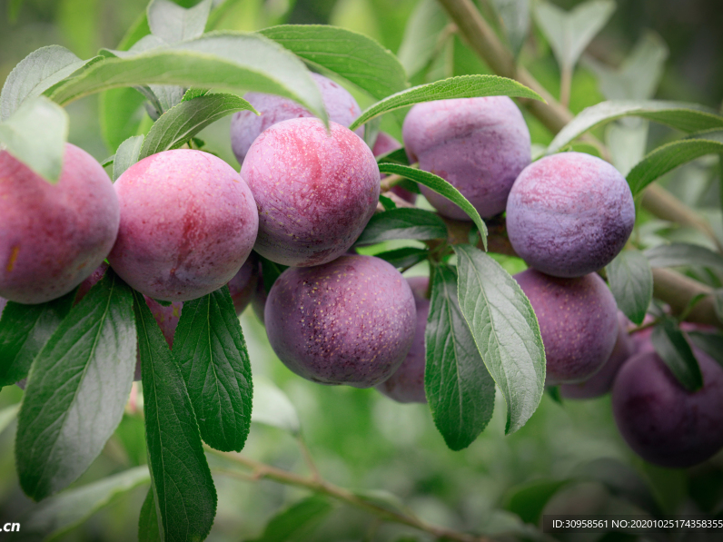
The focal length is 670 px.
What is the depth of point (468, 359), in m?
0.257
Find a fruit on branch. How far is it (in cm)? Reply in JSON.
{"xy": [34, 226], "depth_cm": 18.6}
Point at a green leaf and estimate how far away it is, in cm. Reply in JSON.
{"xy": [200, 69], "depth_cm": 18.2}
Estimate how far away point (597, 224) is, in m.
0.251
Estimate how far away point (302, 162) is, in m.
0.219
